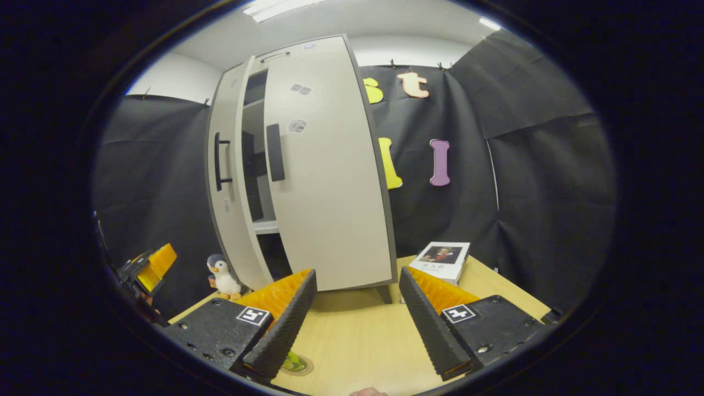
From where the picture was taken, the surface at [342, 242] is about 40 cm away.
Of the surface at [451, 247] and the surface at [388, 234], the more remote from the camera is the surface at [451, 247].
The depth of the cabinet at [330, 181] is 37 cm.
